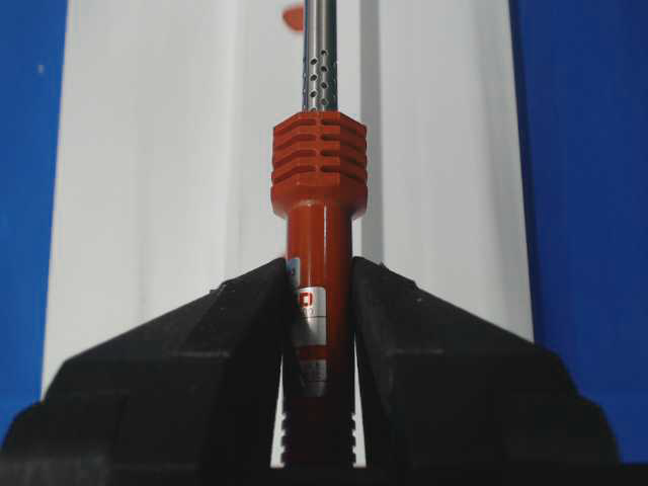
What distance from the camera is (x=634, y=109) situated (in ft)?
1.118

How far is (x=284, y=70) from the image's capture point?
0.333m

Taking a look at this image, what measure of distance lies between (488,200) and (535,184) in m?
0.027

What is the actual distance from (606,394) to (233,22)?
0.855 ft

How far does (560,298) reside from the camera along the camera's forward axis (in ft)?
1.050

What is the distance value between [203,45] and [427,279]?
16.5cm

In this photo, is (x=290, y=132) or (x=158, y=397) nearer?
(x=158, y=397)

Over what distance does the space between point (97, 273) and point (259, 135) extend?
102 millimetres

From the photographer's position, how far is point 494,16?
0.353 meters

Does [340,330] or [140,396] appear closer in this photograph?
[140,396]

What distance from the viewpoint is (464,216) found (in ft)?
1.070

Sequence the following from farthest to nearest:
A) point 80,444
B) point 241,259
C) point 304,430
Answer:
point 241,259, point 304,430, point 80,444

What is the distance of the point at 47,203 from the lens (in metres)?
0.321

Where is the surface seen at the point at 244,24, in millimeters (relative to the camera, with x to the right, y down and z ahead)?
(-39, -117, 339)

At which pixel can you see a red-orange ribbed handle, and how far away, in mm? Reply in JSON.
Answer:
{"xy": [319, 163], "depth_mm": 156}

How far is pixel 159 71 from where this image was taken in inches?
13.22

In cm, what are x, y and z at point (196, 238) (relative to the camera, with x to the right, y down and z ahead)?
(-5.9, -0.7, 31.7)

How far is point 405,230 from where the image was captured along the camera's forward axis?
12.75 inches
